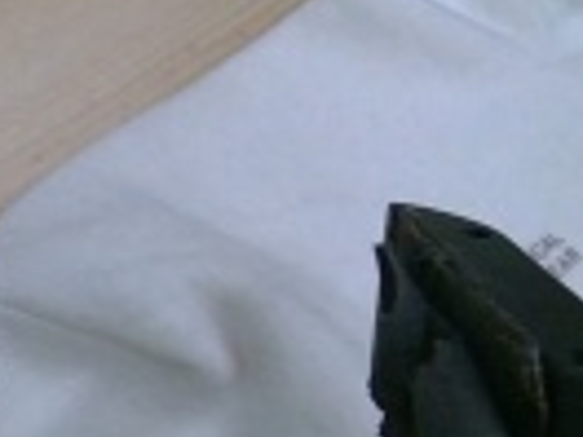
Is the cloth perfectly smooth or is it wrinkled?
It is somewhat wrinkled, with creases toward the lower left.
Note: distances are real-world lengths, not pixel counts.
Straight-line distance, point x=430, y=311 to point x=514, y=306? Answer in a sentence.
It's about 12 mm.
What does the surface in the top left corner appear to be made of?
Light-coloured wood
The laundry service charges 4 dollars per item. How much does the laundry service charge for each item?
4 dollars
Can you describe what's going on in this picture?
A pale cloth covers most of the view, with a light brown, wood-like surface showing in the upper left corner. A dark gripper reaches in from the lower right, and a bit of dark printing is visible beside it.
